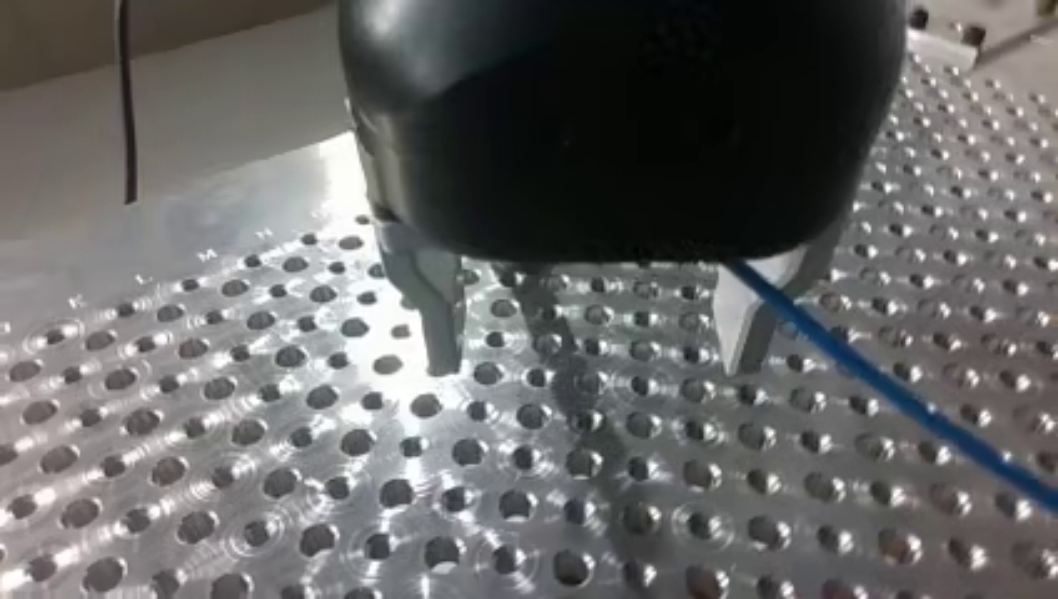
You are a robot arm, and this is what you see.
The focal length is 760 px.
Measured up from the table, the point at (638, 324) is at 0 cm.
